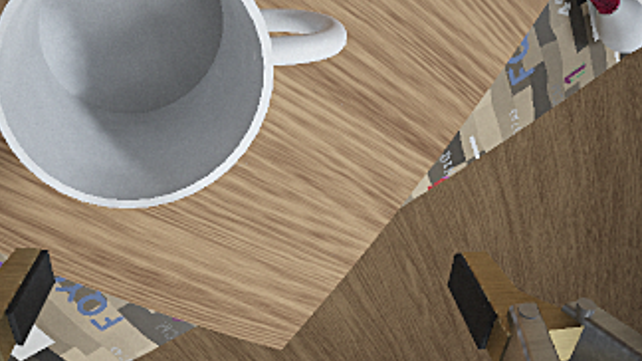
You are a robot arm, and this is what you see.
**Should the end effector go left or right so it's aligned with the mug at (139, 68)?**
Left.

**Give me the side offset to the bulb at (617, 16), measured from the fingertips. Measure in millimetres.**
Right: 211 millimetres.

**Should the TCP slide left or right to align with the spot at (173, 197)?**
Left.

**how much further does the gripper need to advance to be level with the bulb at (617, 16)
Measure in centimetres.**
16.0 centimetres.

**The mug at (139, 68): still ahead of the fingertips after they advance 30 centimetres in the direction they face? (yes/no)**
No.

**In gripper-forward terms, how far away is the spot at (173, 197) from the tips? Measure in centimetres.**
5.5 centimetres.

